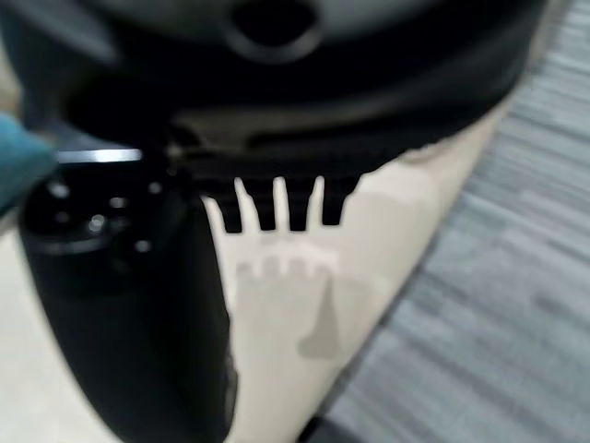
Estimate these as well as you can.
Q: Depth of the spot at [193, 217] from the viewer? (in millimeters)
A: Approx. 76 millimeters.
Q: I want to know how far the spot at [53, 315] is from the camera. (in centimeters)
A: Approx. 7 centimeters.
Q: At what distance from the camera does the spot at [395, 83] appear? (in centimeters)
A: Approx. 5 centimeters.
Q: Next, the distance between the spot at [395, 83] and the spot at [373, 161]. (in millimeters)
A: Approx. 23 millimeters.
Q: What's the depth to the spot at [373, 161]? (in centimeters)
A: Approx. 7 centimeters.
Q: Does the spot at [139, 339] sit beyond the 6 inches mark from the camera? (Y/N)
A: N.
